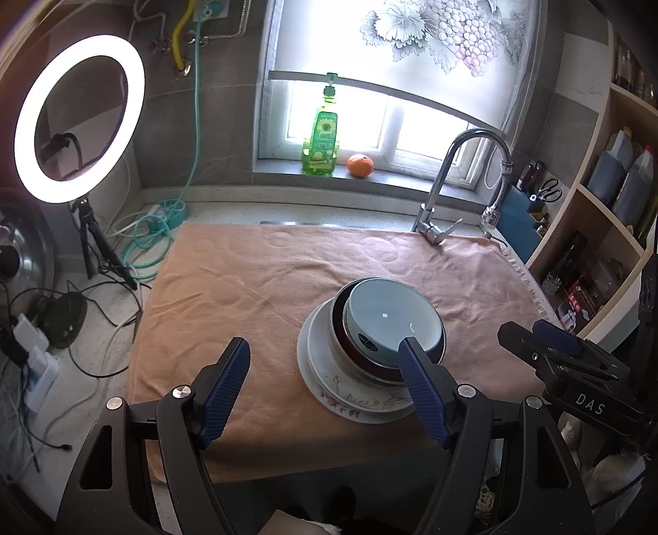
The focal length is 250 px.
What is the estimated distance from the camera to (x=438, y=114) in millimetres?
678

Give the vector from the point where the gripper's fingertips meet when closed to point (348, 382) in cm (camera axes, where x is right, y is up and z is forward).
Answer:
(2.9, -9.5, 15.2)

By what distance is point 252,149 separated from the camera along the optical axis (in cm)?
57.1

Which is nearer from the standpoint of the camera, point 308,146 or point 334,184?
point 308,146

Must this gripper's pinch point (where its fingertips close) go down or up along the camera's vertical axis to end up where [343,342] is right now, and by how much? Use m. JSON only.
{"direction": "down", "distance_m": 0.033}

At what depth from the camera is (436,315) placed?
0.895ft

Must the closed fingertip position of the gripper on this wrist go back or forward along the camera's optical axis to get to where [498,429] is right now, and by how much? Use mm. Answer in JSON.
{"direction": "back", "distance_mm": 71}

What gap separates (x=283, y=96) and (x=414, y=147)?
47.9 centimetres

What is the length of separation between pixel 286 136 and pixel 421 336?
66.9 centimetres

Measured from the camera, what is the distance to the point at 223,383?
85 millimetres

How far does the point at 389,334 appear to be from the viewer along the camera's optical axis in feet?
0.822

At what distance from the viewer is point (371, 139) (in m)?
0.716

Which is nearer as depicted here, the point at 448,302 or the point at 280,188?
the point at 448,302

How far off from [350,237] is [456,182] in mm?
565

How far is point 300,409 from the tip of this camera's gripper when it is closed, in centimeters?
20.8

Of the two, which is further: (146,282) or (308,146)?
(308,146)

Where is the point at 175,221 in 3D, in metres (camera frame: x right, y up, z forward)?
(-0.367, 0.130, 0.540)

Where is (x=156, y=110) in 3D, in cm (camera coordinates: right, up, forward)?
(-42.4, 41.5, 43.5)

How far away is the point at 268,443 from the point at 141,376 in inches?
7.73

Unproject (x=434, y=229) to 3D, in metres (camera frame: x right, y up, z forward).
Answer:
(0.265, 0.106, 0.565)

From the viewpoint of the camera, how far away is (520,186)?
0.623 meters

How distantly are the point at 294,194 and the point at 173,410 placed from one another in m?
0.657

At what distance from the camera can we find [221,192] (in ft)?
2.069

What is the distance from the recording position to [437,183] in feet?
1.711

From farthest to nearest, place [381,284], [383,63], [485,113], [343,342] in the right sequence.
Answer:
[485,113] > [383,63] > [381,284] > [343,342]

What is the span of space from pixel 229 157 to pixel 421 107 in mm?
621

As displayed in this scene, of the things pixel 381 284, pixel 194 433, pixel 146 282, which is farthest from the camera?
pixel 146 282
